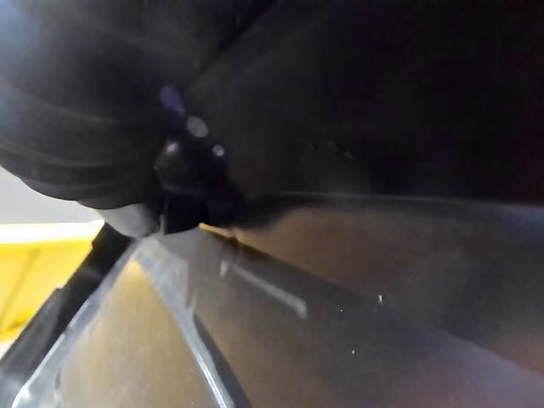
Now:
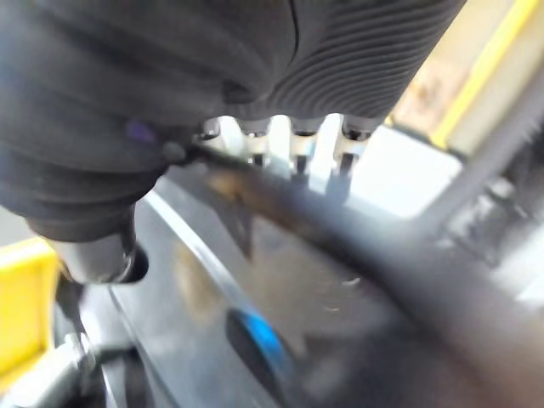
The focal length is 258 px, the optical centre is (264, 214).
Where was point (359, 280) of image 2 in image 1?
moved
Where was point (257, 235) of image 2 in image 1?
moved
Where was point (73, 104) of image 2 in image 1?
moved
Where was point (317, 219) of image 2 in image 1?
moved
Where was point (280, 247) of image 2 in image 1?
moved
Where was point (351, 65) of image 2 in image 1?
moved
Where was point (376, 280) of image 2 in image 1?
moved
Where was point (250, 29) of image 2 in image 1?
moved
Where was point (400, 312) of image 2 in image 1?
moved
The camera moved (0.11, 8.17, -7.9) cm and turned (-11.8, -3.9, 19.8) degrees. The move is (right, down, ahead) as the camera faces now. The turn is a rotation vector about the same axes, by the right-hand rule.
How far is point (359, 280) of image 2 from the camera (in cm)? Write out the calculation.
In image 1: it moved, so can't triangulate
Estimated depth: about 6.3 cm
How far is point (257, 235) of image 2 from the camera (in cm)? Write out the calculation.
In image 1: it moved, so can't triangulate
Estimated depth: about 7.8 cm
